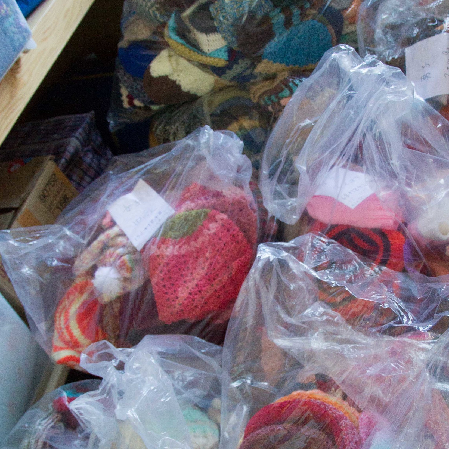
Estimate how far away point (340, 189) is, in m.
0.984
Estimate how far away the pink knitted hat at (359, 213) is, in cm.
96.9
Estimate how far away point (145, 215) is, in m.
1.061
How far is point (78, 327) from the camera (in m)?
1.034
